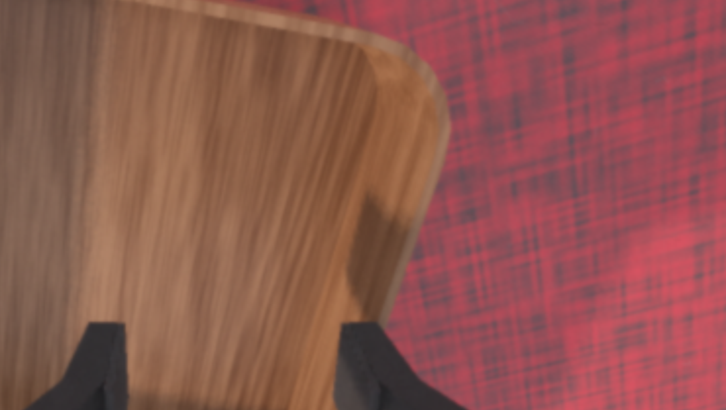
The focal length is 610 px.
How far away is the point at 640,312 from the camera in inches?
8.57

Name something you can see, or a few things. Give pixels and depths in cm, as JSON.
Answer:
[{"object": "tray", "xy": [36, 210], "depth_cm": 15.5}]

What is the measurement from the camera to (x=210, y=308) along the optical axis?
179 millimetres

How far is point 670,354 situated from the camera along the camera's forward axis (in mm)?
226

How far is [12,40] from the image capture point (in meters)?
0.140

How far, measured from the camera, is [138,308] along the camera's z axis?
0.173 m
